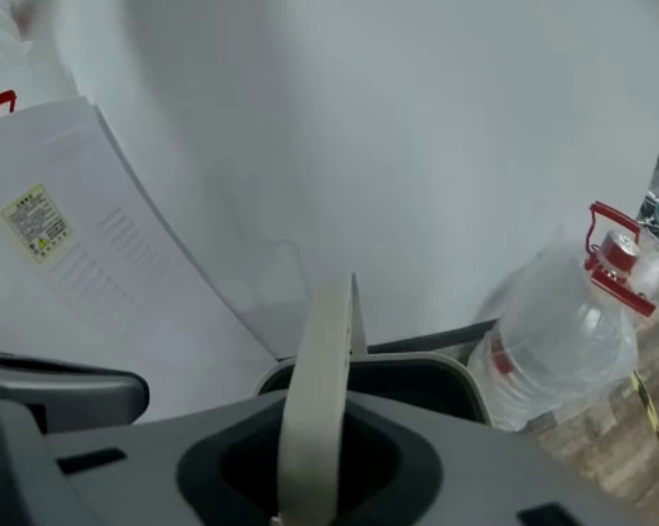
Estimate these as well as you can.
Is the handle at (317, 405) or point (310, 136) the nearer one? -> The handle at (317, 405).
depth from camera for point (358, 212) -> 32.5 cm.
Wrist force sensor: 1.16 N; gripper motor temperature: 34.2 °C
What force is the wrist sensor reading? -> The wrist force sensor reads 1.16 N.
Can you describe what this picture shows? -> A gripper is held in front of a white wall, with a white appliance-like object bearing a yellow label on the left and a clear plastic bottle with a red handle on the right.
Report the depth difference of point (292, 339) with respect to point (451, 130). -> 29.9 cm.
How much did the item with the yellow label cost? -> I can't tell its price from the photo.
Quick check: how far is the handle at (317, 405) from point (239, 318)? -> 46.8 cm.
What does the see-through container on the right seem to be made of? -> It seems to be made of clear plastic.
